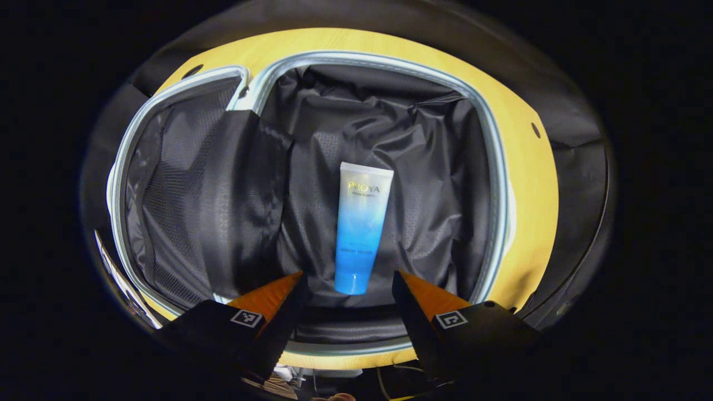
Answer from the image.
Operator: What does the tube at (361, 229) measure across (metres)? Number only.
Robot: 0.04
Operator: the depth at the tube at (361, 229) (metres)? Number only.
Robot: 0.14
